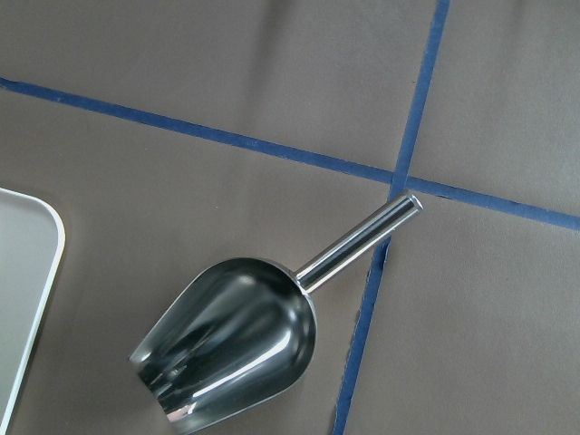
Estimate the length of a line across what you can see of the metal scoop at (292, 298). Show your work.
Physical size: about 20.5 cm
Opposite edges: (152, 392), (391, 232)
Size in the image = sqrt((391 - 152)^2 + (392 - 232)^2) = 288 px
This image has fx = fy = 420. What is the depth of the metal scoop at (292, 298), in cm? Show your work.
Depth = focal length * physical size / size in the image = 420 * 20.5 / 288 = 29.9 cm
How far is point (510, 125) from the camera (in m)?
0.33
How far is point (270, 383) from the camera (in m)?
0.29
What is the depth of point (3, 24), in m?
0.36
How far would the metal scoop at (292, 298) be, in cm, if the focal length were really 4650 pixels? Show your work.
Depth = focal length * physical size / size in the image = 4650 * 20.5 / 288 = 331.0 cm
